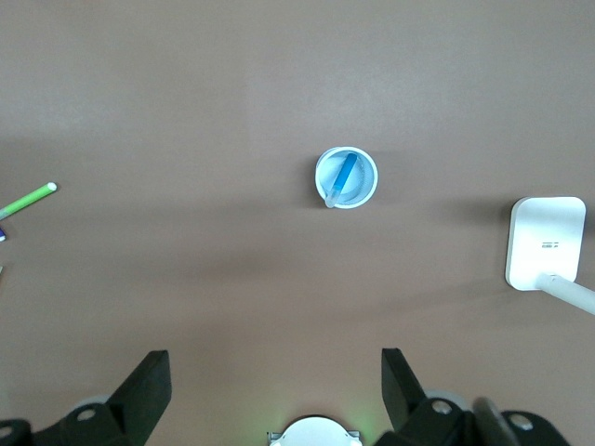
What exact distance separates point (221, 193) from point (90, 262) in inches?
10.88

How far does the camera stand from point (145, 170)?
61.3cm

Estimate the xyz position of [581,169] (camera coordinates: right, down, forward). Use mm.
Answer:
(477, -93, 604)

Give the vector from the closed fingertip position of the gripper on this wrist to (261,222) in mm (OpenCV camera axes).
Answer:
(-56, -63, 466)

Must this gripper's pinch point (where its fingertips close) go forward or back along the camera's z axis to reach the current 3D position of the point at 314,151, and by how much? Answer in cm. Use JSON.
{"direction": "forward", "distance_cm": 43.9}

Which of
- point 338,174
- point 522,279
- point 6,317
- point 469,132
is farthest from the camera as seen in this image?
point 6,317

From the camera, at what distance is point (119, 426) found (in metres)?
0.108

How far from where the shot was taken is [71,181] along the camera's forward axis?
2.028 feet

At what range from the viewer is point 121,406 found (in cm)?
11.3

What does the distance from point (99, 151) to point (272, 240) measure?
0.330 m

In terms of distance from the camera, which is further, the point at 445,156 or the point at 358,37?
the point at 445,156

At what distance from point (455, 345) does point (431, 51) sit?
52.2 centimetres

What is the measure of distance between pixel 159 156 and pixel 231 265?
22.5 centimetres

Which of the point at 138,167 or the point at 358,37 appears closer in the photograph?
the point at 358,37

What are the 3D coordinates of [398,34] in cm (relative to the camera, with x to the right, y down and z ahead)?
(15.5, -29.9, 56.3)

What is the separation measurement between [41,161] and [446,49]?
0.699 metres

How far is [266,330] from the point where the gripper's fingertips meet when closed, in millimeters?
532

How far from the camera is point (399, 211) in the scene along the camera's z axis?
0.623 meters

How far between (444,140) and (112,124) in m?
0.556

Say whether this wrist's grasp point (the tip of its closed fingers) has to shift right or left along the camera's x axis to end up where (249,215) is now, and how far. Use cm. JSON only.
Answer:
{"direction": "left", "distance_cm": 7.6}

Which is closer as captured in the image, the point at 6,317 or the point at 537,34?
the point at 537,34

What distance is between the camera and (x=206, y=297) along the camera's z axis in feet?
2.171

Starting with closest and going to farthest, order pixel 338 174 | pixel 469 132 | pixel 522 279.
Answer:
pixel 338 174
pixel 469 132
pixel 522 279

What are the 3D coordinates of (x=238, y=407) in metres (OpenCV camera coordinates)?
(-0.122, 0.364, 0.711)

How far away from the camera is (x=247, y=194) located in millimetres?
620

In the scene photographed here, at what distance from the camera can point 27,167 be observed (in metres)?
0.614

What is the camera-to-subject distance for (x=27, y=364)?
696 mm
